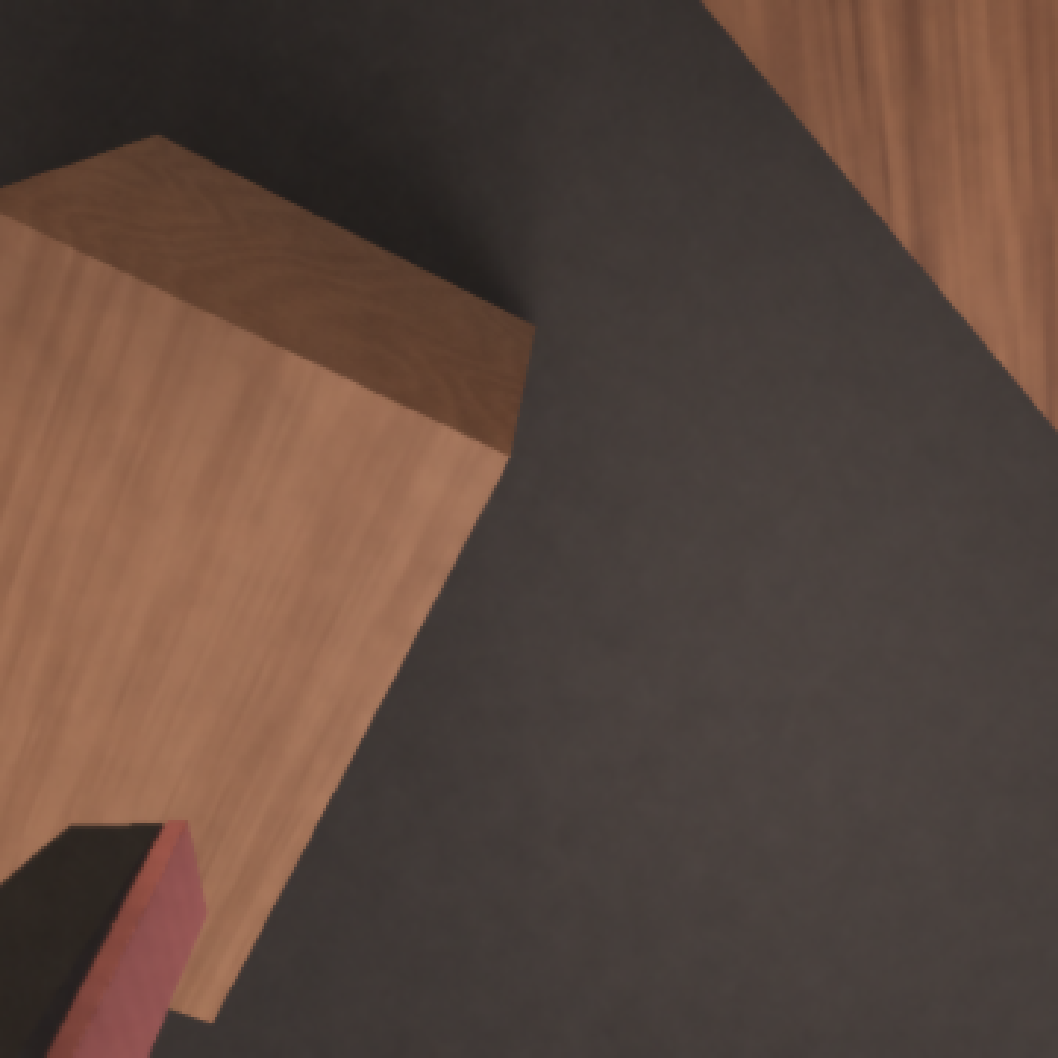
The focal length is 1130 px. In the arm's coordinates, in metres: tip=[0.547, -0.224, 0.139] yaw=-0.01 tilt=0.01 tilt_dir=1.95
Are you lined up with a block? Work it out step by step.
Block: at (151, 539)
Where the gripper would land: (668, 435)
Error right in the picture ≈ -0.058 m
Error up in the picture ≈ 0.007 m (measured in the arm's xy plane; from this camera angle, the point appears below the landing spot)
Picture right, in the arm's axes = (cos(yaw), sin(yaw)) = (cos(-0.01), sin(-0.01)) = (1.000, -0.010)
Picture up, in the arm's axes = (-sin(yaw), cos(yaw)) = (0.010, 1.000)
Move = error right × picture right + error up × picture up = -0.058 × (1.000, -0.010) + 0.007 × (0.010, 1.000) = (-0.058, 0.008) m
New position = tip + move = (0.547, -0.224) + (-0.058, 0.008) = (0.489, -0.216) m
Length of the move = √((-0.058)² + 0.008²) = 0.059 m
Lined up (within 0.02 m)? 0.059 ≥ 0.02, so no
